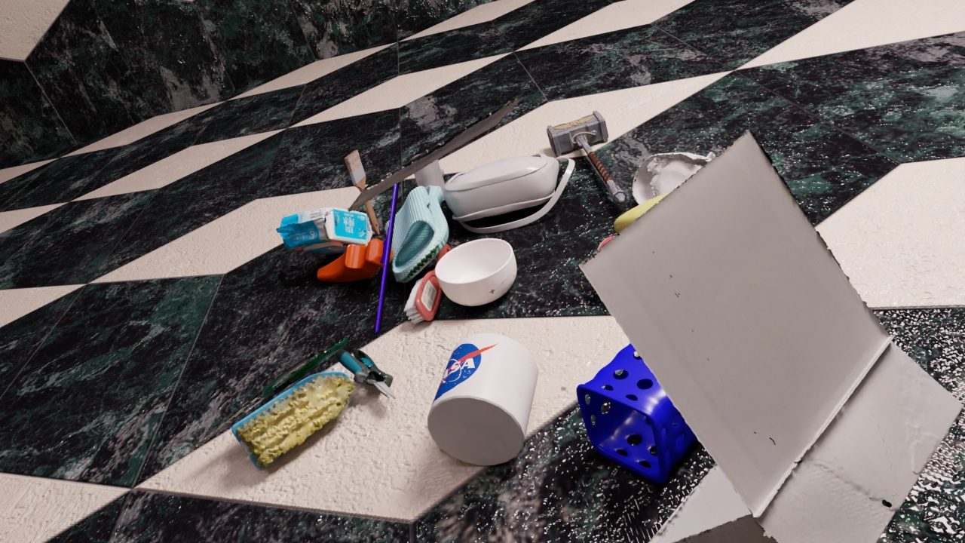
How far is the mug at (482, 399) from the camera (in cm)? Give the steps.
Edges: (507, 336), (464, 462)
True size across the view: about 13.0 cm
Size in pixels = sqrt((507 - 464)^2 + (462 - 336)^2) = 133 px
Focal length: about 690 px
Depth = focal length * true size / size in pixels = 690 * 13.0 / 133 = 67.4 cm
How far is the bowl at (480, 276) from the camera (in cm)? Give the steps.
Edges: (434, 271), (517, 271)
True size across the view: about 10.8 cm
Size in pixels = 517 - 434 = 83 px
Depth = focal length * true size / size in pixels = 690 * 10.8 / 83 = 89.8 cm
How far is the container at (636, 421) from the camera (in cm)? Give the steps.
Edges: (596, 374), (669, 475)
True size across the view: about 11.0 cm
Size in pixels = sqrt((669 - 596)^2 + (475 - 374)^2) = 125 px
Depth = focal length * true size / size in pixels = 690 * 11.0 / 125 = 60.7 cm
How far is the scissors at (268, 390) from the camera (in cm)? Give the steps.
Edges: (196, 444), (349, 339)
True size across the view: about 21.9 cm
Size in pixels = sqrt((349 - 196)^2 + (444 - 339)^2) = 186 px
Depth = focal length * true size / size in pixels = 690 * 21.9 / 186 = 81.2 cm
